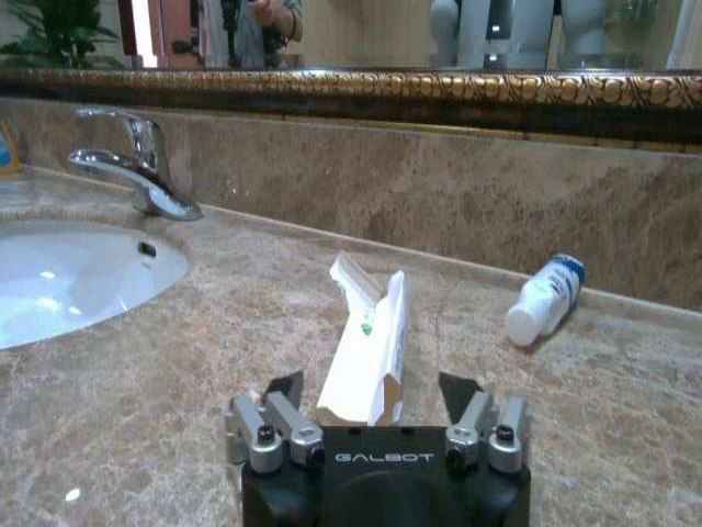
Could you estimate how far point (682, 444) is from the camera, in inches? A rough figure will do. ~9 in.
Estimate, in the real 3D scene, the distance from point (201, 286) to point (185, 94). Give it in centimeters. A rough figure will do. ~37 cm.
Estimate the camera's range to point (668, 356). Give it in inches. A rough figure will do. ~12 in.
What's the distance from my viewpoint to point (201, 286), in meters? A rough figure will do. ~0.39 m.
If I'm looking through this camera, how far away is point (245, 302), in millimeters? ~363 mm.
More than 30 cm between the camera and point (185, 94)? Yep.
